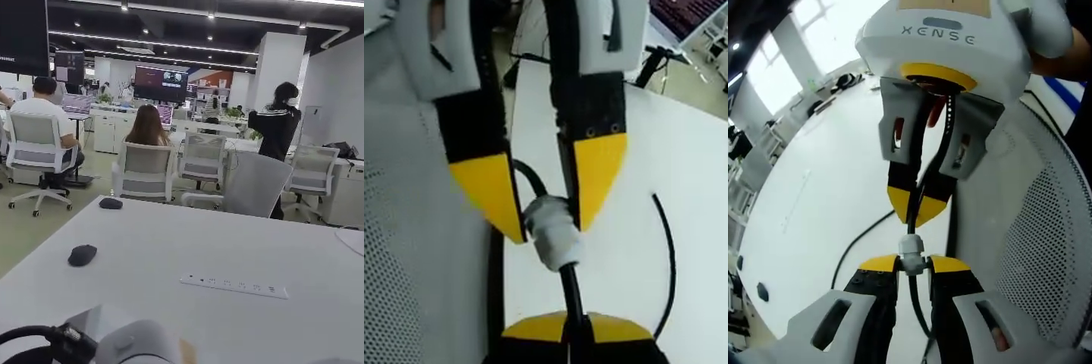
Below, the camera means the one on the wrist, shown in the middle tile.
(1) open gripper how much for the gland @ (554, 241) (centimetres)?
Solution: Approximately 1.8 cm.
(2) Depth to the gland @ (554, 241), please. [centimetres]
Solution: Somewhere near 10.3 cm.
